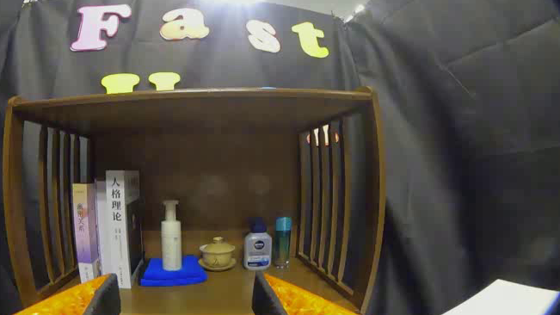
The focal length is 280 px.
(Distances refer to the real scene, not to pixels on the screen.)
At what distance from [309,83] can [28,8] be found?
1325 mm

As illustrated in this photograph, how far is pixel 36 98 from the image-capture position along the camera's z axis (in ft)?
2.37

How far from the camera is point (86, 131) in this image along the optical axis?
0.49 m

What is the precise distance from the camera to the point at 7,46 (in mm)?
652

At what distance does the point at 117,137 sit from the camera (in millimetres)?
606

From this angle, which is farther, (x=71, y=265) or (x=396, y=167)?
(x=396, y=167)

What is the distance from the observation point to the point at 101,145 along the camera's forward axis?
592 mm

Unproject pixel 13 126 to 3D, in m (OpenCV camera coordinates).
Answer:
(-0.362, -0.056, 0.259)

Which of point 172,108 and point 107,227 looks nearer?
point 172,108

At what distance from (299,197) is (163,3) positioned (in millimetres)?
1052

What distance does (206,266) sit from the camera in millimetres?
558

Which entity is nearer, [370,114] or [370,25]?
[370,114]

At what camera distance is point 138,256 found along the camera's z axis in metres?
0.50

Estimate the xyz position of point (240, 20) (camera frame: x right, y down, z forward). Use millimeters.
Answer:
(-125, -669, 1066)

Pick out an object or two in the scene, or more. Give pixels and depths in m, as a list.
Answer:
- white pump bottle [171,237]: 0.531 m
- top shelf [191,101]: 0.356 m
- small lidded cup [218,253]: 0.549 m
- blue cloth [164,278]: 0.460 m
- countertop stand books [117,231]: 0.422 m

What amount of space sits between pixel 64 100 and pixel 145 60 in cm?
73.6

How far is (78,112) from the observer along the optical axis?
1.094ft

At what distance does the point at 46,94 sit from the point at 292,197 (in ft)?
3.14
